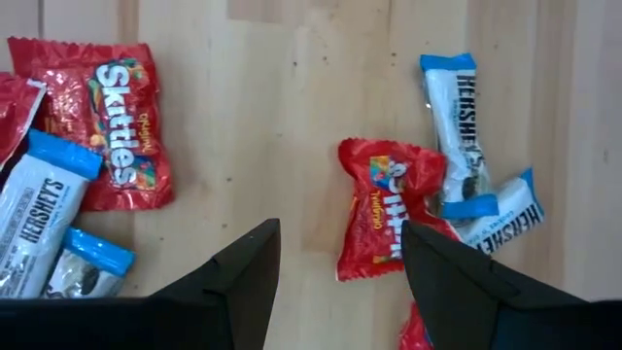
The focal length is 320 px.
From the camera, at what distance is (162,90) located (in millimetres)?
161

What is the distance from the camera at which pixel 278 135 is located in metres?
0.169

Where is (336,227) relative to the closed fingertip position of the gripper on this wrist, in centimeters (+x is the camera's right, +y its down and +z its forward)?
(0.3, 0.8, 6.6)

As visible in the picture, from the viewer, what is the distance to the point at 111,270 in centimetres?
15.3

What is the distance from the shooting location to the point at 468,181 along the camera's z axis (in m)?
0.166

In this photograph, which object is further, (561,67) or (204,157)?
(561,67)

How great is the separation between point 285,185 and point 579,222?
0.184 m

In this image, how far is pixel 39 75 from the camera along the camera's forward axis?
0.148 meters

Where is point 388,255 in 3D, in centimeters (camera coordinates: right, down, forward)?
(3.8, 4.0, 16.3)

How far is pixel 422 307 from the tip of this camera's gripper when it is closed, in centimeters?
3.4

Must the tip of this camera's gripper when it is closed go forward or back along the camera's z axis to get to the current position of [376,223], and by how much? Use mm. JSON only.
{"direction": "forward", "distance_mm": 48}

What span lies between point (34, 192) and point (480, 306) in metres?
0.185

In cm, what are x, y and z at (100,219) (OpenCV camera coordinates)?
(-10.9, 2.1, 16.0)

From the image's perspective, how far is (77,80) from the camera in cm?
15.0

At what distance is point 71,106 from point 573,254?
0.294 meters

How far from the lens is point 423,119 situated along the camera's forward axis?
178mm

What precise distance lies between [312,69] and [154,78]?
0.261ft

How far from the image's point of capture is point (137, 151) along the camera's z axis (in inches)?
6.03

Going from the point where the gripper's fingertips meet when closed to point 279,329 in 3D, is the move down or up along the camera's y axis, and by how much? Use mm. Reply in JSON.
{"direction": "down", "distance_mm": 65}

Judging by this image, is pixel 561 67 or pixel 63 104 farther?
pixel 561 67

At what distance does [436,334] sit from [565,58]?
0.637 ft

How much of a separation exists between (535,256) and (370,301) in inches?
4.17

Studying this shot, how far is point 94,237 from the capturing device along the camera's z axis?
0.154m

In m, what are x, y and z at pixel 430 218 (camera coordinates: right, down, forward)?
(0.061, 0.021, 0.166)
